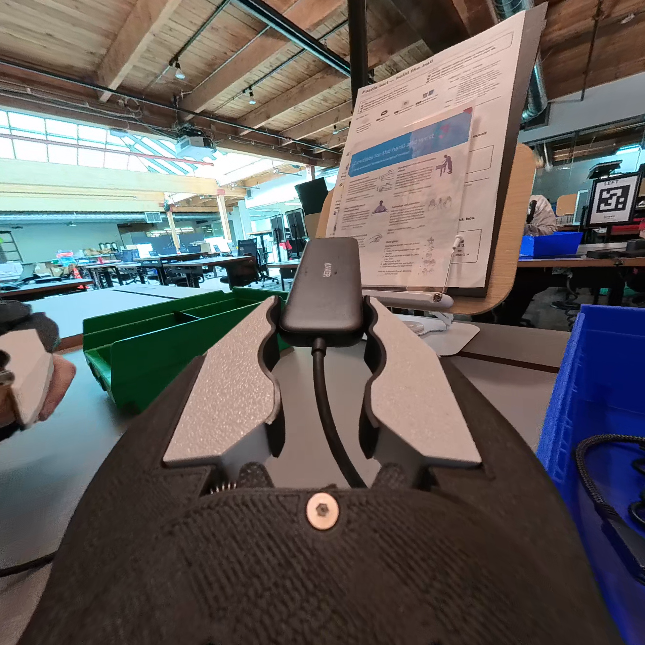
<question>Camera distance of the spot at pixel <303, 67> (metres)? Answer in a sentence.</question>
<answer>The spot at pixel <303, 67> appears at a camera distance of 4.228 m.</answer>
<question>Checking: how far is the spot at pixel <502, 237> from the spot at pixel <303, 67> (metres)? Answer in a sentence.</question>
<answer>Measured point to point, the spot at pixel <502, 237> and the spot at pixel <303, 67> are 5.522 m apart.</answer>
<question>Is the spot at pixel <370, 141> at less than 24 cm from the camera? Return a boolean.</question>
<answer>False</answer>
